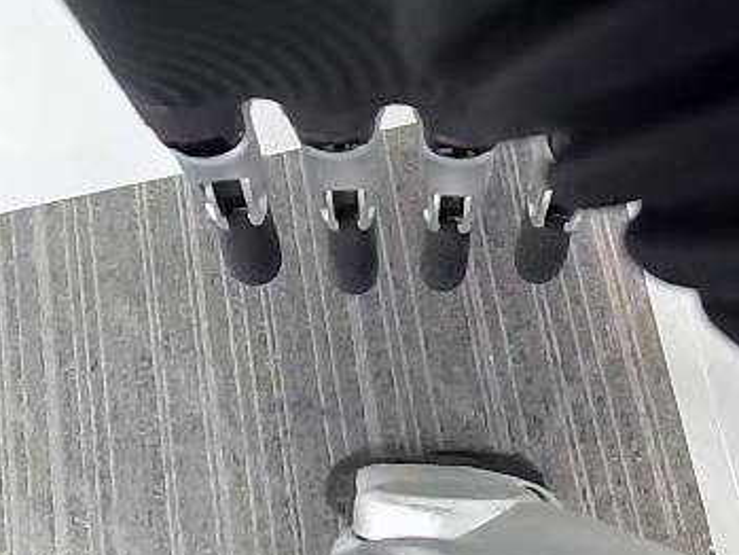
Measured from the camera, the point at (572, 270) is 0.508 metres away.
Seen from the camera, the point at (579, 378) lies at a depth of 0.494 metres.
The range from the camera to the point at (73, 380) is 0.584 metres.
